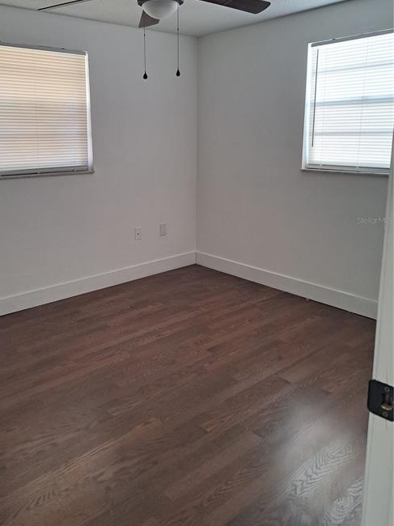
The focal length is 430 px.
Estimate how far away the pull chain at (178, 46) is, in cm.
223.1
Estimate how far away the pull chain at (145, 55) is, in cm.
233.4
